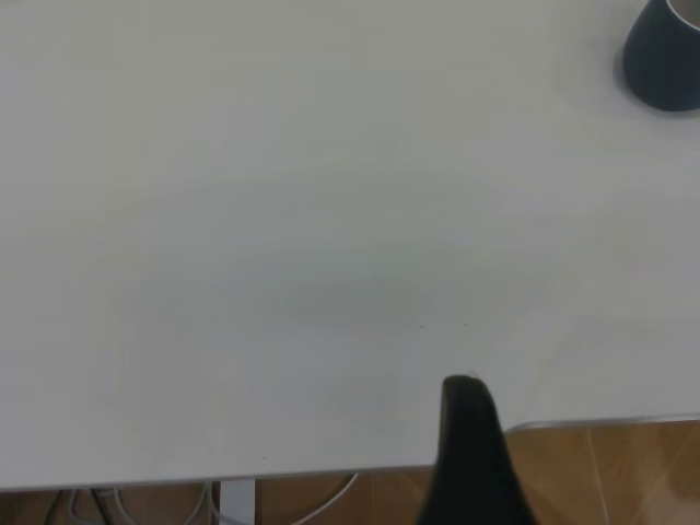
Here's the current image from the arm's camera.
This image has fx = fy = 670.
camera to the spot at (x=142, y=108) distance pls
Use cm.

56.7

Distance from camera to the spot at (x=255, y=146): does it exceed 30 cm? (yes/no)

Yes.

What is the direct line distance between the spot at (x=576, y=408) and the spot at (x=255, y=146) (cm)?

31.8

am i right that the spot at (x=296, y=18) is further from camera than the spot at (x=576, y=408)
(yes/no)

Yes.

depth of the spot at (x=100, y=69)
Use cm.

58.6

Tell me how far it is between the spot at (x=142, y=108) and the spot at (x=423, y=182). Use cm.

24.5

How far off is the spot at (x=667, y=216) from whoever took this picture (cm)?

52.0

